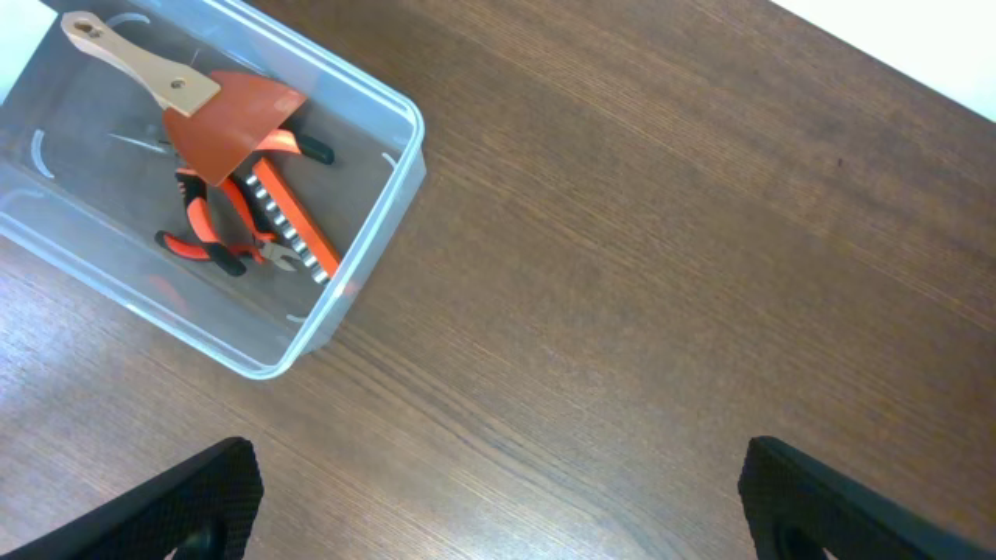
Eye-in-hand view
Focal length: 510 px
Q: Compared with the jaws, is the orange scraper at pixel (229, 108) on the left or the right?
A) left
B) right
A: A
Q: Give me the side offset to the container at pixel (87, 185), measured from the fingertips.
A) 32.0 centimetres left
B) 32.0 centimetres right
A: A
Q: What's the image-vertical offset of the wooden handle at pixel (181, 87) from the gripper's line in the wrist camera?
A) 4.6 centimetres up
B) 4.6 centimetres down
A: A
Q: How far sideways must you move the gripper to be aligned with the wooden handle?
A) 23.2 centimetres left
B) 23.2 centimetres right
A: A
Q: Camera distance of the container?
A) 39.2 centimetres
B) 18.2 centimetres
A: A
Q: Project the fingertip-to-orange scraper at pixel (229, 108) vector onto the approach axis: how long is it?
A) 60.6 centimetres
B) 31.6 centimetres
A: B
